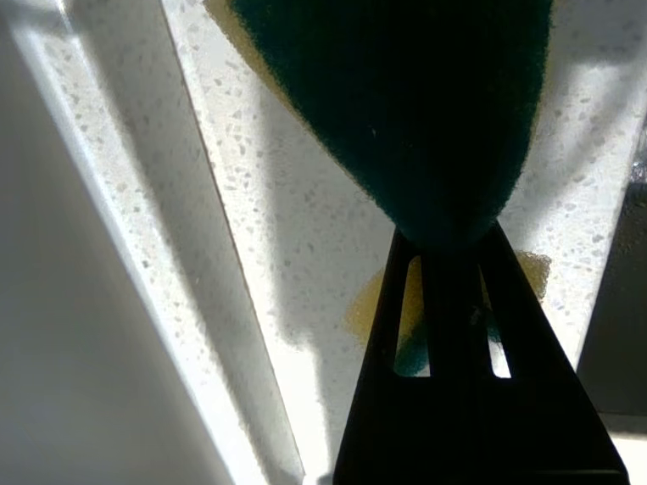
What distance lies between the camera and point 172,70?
0.187m

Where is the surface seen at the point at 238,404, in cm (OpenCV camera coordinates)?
(-3.7, 7.1, 25.1)

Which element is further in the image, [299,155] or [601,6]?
[299,155]

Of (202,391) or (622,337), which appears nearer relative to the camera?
(202,391)

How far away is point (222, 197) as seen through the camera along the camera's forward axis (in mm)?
226

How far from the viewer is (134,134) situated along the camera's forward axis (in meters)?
0.171

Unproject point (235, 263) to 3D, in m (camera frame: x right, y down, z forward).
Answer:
(-0.037, 0.009, 0.244)

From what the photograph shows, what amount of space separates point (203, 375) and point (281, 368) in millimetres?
66

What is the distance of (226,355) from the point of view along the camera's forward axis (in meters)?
0.238

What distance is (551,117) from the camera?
6.79 inches

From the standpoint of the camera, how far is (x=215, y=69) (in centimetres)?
19.0

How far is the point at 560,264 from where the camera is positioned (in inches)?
8.32

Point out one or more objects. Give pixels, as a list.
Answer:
- green-and-yellow sponge [408, 78]

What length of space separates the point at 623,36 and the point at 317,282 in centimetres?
15.5

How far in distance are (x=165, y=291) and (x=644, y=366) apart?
27.9 cm

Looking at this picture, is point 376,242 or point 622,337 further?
point 622,337

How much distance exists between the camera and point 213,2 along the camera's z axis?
17.5cm

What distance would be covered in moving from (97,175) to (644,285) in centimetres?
35.3
